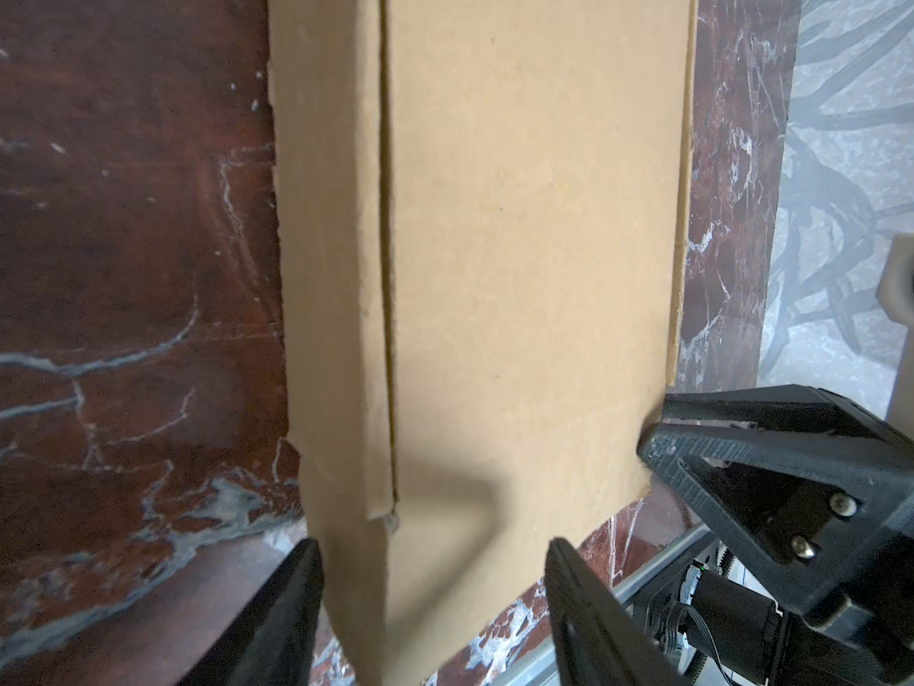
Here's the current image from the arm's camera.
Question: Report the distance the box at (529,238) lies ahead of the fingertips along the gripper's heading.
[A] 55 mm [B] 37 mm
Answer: [B]

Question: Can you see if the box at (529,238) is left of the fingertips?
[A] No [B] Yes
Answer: [A]

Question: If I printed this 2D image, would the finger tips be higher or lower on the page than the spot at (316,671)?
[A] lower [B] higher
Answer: [B]

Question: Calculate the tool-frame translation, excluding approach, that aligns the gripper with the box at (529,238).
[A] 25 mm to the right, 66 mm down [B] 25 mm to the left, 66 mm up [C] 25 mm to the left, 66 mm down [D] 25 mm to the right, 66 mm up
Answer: [D]

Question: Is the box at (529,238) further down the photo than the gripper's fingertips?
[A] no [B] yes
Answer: [A]

